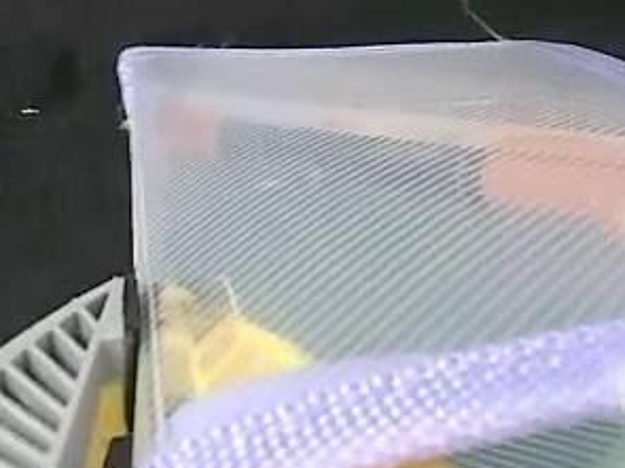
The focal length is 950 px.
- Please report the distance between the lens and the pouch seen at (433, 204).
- Roughly 0.229 metres.
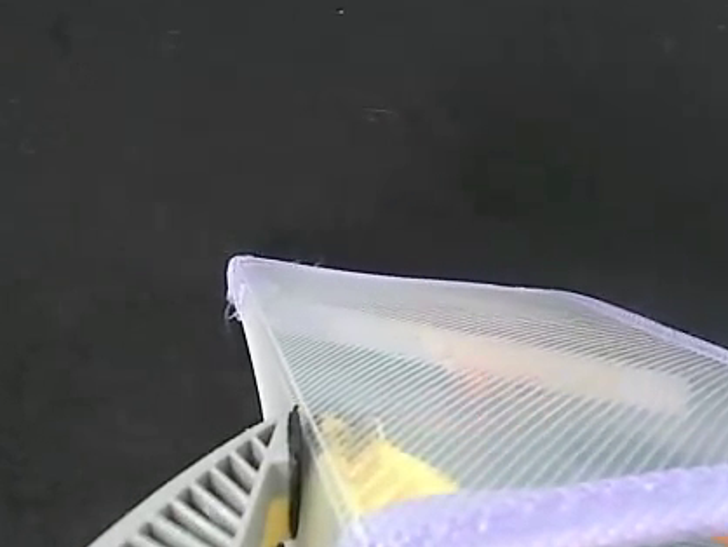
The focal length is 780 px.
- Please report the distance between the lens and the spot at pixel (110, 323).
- Roughly 0.325 metres.
